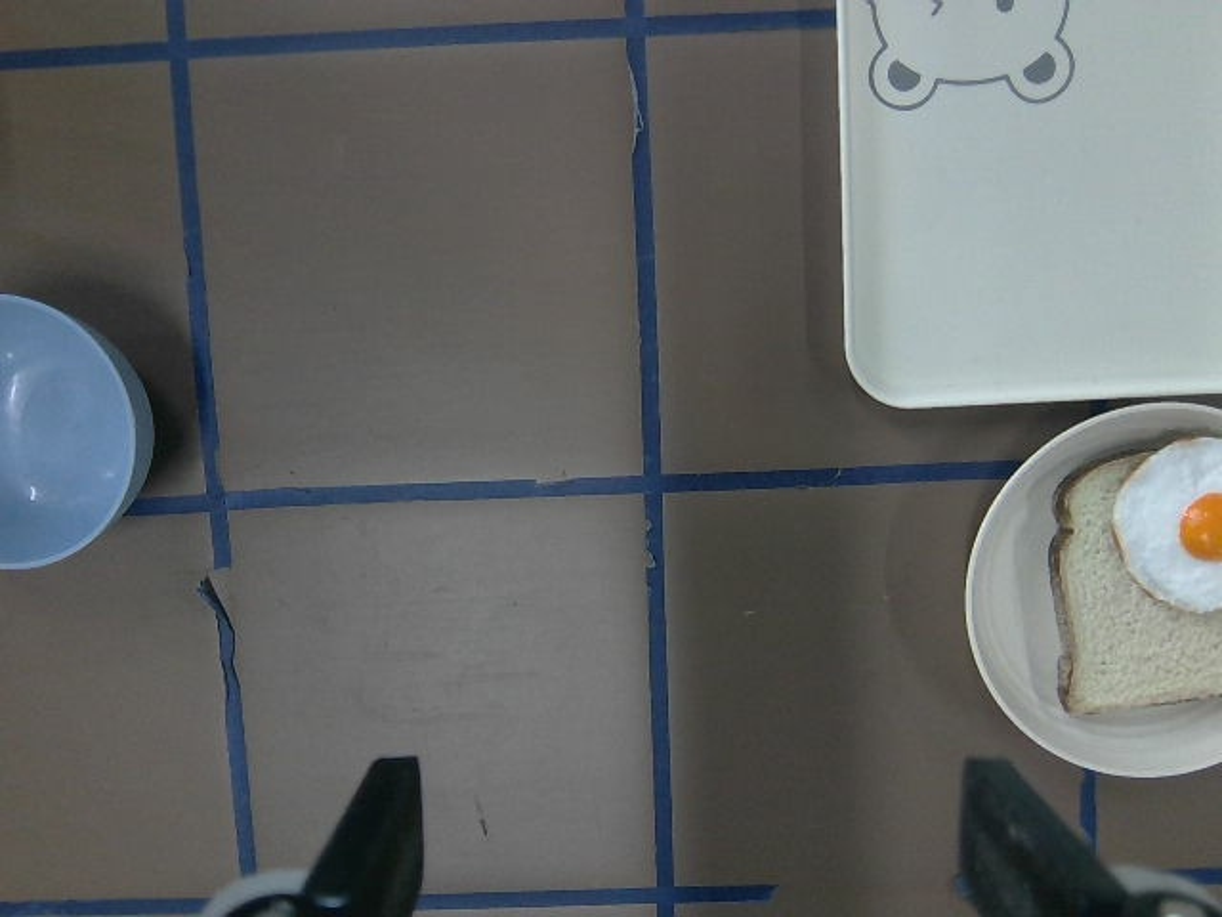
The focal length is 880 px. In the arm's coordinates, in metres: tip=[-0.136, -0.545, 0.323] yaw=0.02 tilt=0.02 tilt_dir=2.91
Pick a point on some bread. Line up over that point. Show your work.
Bread: pixel (1135, 650)
Where the gripper would land: (651, 506)
Error right in the picture ≈ 0.256 m
Error up in the picture ≈ -0.076 m
Picture right, in the arm's axes = (cos(yaw), sin(yaw)) = (cos(0.02), sin(0.02)) = (1.000, 0.020)
Picture up, in the arm's axes = (-sin(yaw), cos(yaw)) = (-0.020, 1.000)
Move = error right × picture right + error up × picture up = 0.256 × (1.000, 0.020) + (-0.076) × (-0.020, 1.000) = (0.258, -0.071) m
New position = tip + move = (-0.136, -0.545) + (0.258, -0.071) = (0.122, -0.616) m
Distance to move = √(0.258² + (-0.071)²) = 0.268 m
Lined up before the move (within 0.02 m)? 0.268 ≥ 0.02, so no
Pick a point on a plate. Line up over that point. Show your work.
Plate: pixel (1169, 740)
Where the gripper would land: (651, 506)
Error right in the picture ≈ 0.281 m
Error up in the picture ≈ -0.128 m
Picture right, in the arm's axes = (cos(yaw), sin(yaw)) = (cos(0.02), sin(0.02)) = (1.000, 0.020)
Picture up, in the arm's axes = (-sin(yaw), cos(yaw)) = (-0.020, 1.000)
Move = error right × picture right + error up × picture up = 0.281 × (1.000, 0.020) + (-0.128) × (-0.020, 1.000) = (0.284, -0.122) m
New position = tip + move = (-0.136, -0.545) + (0.284, -0.122) = (0.148, -0.667) m
Distance to move = √(0.284² + (-0.122)²) = 0.309 m
Lined up before the move (within 0.02 m)? 0.309 ≥ 0.02, so no
